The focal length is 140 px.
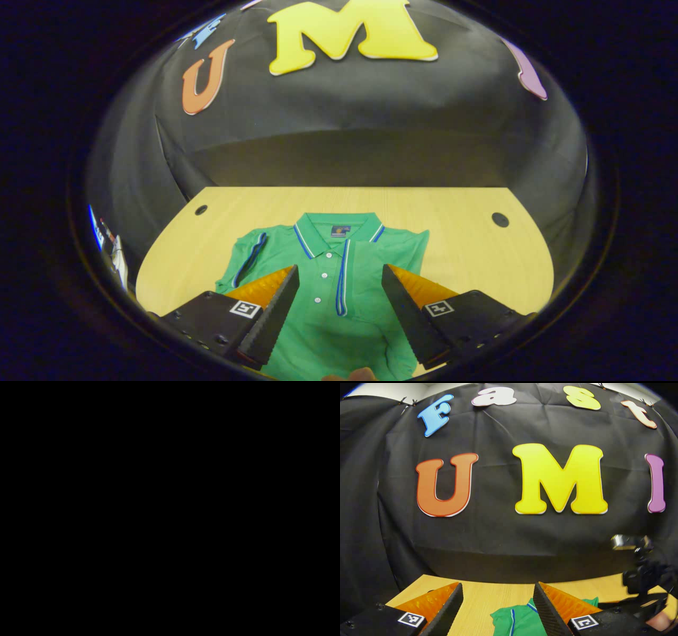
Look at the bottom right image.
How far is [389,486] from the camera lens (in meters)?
0.477

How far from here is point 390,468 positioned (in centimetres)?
46.7

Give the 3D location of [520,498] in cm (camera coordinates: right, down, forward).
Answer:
(3.8, -4.6, 47.2)

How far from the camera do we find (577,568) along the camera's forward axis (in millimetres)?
495

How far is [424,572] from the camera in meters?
0.518

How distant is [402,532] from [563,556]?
729 millimetres

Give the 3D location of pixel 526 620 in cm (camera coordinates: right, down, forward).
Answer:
(6.2, 35.3, 26.6)

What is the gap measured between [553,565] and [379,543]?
0.840 meters

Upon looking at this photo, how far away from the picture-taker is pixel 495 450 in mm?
456

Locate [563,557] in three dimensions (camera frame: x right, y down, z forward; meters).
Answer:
(0.224, 0.215, 0.490)

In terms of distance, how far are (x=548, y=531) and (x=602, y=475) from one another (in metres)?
0.343

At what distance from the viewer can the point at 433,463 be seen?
0.466 meters

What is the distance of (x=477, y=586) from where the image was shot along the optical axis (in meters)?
0.462

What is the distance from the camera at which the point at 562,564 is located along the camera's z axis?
49.5cm

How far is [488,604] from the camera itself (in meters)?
0.360

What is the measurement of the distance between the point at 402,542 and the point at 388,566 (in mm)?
211

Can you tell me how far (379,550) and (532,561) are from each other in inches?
29.50

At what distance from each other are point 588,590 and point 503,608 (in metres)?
0.333
